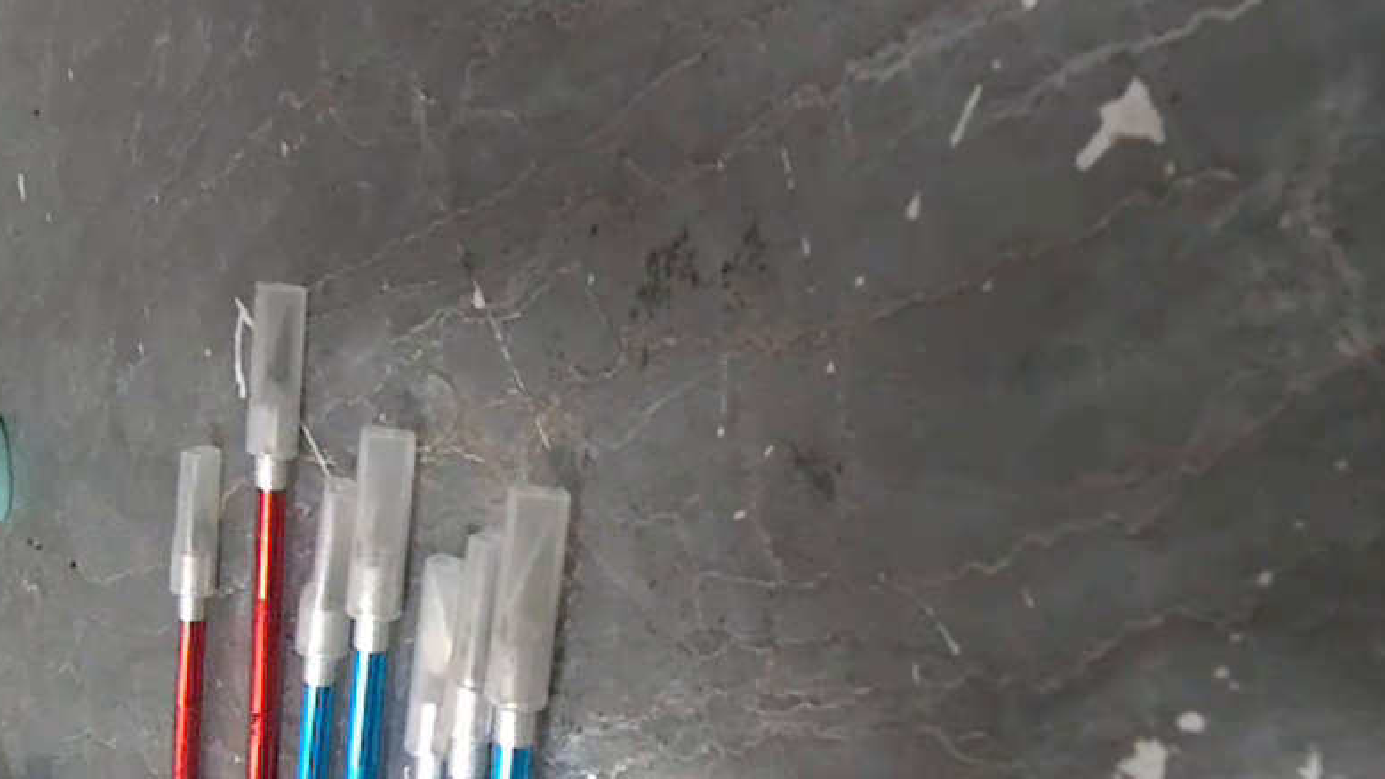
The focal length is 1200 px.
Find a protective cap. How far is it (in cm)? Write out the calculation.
Pixel: (541, 511)
Opposite edges: (512, 715), (540, 487)
Apparent size = √((540 - 512)² + (715 - 487)²) = 230 px
Physical size ≈ 4.1 cm
Distance = focal length × physical size / apparent size = 1200 × 4.1 / 230 = 21.4 cm
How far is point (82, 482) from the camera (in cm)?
43.1
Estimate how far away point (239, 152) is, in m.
0.32
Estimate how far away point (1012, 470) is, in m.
0.16
